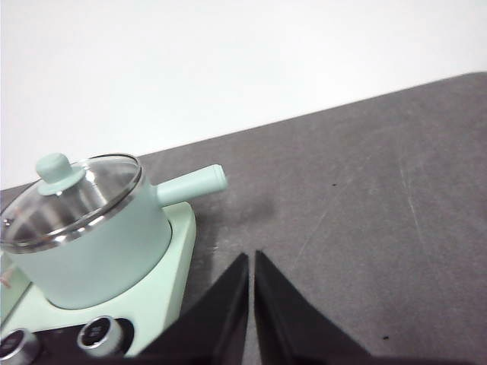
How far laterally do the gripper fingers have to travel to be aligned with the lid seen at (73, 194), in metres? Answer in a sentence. In the left-right direction, the lid seen at (73, 194) is displaced from the claw by 0.180 m left.
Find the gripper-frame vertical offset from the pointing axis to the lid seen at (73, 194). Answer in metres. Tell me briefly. You'd move 0.067 m down.
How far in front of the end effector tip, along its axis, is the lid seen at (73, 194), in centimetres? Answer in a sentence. The approach-axis offset between the TCP and the lid seen at (73, 194) is 21.9 cm.
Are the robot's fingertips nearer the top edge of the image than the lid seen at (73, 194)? No.
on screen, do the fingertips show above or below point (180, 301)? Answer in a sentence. The fingertips appear above point (180, 301) in the picture.
